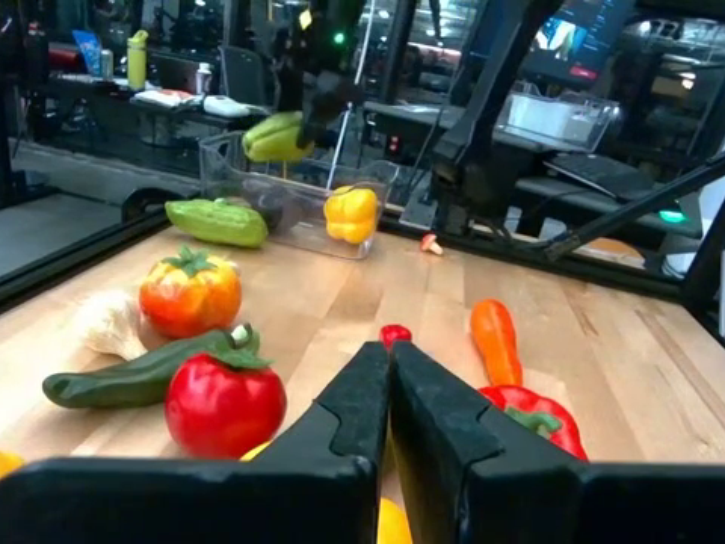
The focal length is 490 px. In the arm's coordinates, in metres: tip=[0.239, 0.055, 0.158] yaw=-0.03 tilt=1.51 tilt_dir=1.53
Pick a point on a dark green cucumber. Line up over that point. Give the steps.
Dark green cucumber: at (129, 384)
Spot straight below the gripper: below the image
Error right in the image ≈ -0.126 m
Error up in the image ≈ 0.170 m
Image right, in the arm's axes = (cos(yaw), sin(yaw)) = (cos(-0.03), sin(-0.03)) = (1.000, -0.030)
Image up, in the arm's axes = (-sin(yaw), cos(yaw)) = (0.030, 1.000)
Move = error right · image right + error up · image up = -0.126 · (1.000, -0.030) + 0.170 · (0.030, 1.000) = (-0.121, 0.174) m
New position = tip + move = (0.239, 0.055) + (-0.121, 0.174) = (0.118, 0.229) m
Length of the move = √((-0.121)² + 0.174²) = 0.212 m
Lined up before the move (within 0.02 m)? 0.212 ≥ 0.02, so no
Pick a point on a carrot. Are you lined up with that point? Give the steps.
Carrot: at (491, 319)
Spot straight below the gripper: below the image
Error right in the image ≈ 0.158 m
Error up in the image ≈ 0.326 m
Image right, in the arm's axes = (cos(yaw), sin(yaw)) = (cos(-0.03), sin(-0.03)) = (1.000, -0.030)
Image up, in the arm's axes = (-sin(yaw), cos(yaw)) = (0.030, 1.000)
Move = error right · image right + error up · image up = 0.158 · (1.000, -0.030) + 0.326 · (0.030, 1.000) = (0.168, 0.321) m
New position = tip + move = (0.239, 0.055) + (0.168, 0.321) = (0.407, 0.376) m
Length of the move = √(0.168² + 0.321²) = 0.362 m
Lined up (within 0.02 m)? 0.362 ≥ 0.02, so no
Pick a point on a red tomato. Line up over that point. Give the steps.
Red tomato: at (225, 402)
Spot straight below the gripper: below the image
Error right in the image ≈ -0.057 m
Error up in the image ≈ 0.134 m
Image right, in the arm's axes = (cos(yaw), sin(yaw)) = (cos(-0.03), sin(-0.03)) = (1.000, -0.030)
Image up, in the arm's axes = (-sin(yaw), cos(yaw)) = (0.030, 1.000)
Move = error right · image right + error up · image up = -0.057 · (1.000, -0.030) + 0.134 · (0.030, 1.000) = (-0.053, 0.136) m
New position = tip + move = (0.239, 0.055) + (-0.053, 0.136) = (0.186, 0.191) m
Length of the move = √((-0.053)² + 0.136²) = 0.146 m
Lined up before the move (within 0.02 m)? 0.146 ≥ 0.02, so no
